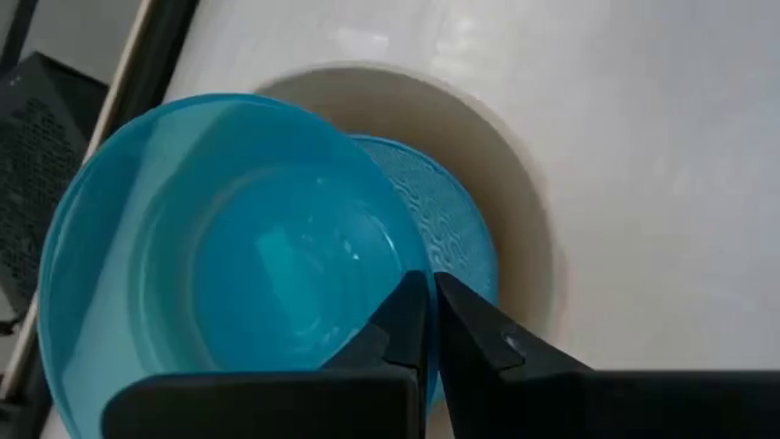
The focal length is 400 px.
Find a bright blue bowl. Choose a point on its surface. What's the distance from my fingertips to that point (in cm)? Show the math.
Where the fingertips would meet: at (430, 292), depth ≈ 11.0 cm
Bright blue bowl: at (234, 242), depth ≈ 13.7 cm
Ahead = object depth - fingertip depth = 13.7 - 11.0 = 2.7 cm
Right of the fingertips ≈ -6.5 cm
Down from the fingertips ≈ -1.2 cm
Distance = √(ahead² + right² + down²) = √(2.7² + (-6.5)² + (-1.2)²) = 7.1 cm
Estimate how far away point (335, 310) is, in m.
0.133
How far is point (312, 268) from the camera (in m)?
0.133
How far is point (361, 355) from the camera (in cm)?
6.3
